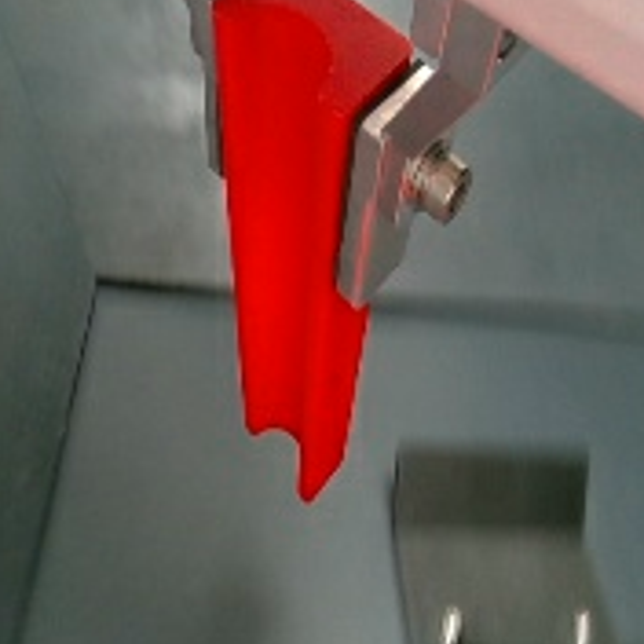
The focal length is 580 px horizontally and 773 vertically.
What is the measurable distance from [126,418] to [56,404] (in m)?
0.04

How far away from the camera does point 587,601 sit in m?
0.35

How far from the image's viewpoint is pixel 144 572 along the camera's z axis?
12.31 inches

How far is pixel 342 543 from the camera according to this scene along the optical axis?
345 millimetres

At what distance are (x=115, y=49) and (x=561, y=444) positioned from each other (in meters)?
0.39

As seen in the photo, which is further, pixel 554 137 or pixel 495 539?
pixel 554 137

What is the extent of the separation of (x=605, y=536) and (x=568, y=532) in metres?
0.03

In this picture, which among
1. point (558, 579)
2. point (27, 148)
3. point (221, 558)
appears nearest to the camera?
point (221, 558)

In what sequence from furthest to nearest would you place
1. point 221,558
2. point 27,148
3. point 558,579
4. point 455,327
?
1. point 455,327
2. point 27,148
3. point 558,579
4. point 221,558

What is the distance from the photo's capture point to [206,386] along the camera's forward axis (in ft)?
1.27

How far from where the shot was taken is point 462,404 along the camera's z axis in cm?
42.0

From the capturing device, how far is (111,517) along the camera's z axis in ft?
1.07

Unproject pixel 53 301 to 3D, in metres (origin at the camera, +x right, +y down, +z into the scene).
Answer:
(-0.179, -0.010, 0.365)

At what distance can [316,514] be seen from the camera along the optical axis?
35.2cm

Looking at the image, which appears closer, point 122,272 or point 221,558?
point 221,558

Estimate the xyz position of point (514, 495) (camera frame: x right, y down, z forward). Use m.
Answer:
(0.115, 0.079, 0.358)

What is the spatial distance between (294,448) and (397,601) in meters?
0.09

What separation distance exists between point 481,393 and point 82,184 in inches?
12.37

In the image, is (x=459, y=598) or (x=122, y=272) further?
(x=122, y=272)

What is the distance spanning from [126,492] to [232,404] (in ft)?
0.27

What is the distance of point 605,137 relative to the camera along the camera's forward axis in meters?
0.48

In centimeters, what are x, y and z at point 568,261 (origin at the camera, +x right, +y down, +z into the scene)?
(19.6, -3.6, 47.8)

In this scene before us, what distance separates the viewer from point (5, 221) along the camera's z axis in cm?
34.8
